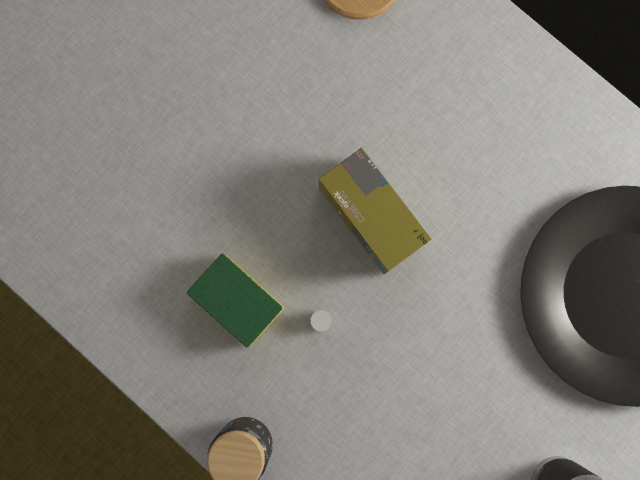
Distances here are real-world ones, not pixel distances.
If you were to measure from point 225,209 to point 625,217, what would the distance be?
488 mm

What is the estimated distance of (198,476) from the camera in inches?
67.99

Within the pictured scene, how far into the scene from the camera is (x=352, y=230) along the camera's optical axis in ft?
2.892

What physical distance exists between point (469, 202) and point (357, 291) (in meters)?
0.177

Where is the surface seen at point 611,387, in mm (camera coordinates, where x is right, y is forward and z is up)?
(345, 873, -175)

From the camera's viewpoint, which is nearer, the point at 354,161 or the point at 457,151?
the point at 354,161

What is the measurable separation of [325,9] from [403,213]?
11.53 inches

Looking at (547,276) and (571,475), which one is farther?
(547,276)

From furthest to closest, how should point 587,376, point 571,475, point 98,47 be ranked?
point 98,47, point 587,376, point 571,475

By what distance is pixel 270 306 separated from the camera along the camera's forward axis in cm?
86.4

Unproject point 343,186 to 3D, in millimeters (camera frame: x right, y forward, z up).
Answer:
(27, 842, 61)

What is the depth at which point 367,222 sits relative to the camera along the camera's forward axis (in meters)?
0.837

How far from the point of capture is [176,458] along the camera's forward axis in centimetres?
173.1

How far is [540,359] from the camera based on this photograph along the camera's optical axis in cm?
89.1

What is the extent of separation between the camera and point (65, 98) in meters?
0.926

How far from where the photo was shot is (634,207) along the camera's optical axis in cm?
89.5

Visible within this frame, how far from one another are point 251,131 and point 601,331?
0.492m

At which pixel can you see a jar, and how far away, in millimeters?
(240, 450), 781 millimeters

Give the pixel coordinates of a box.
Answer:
(373, 211)
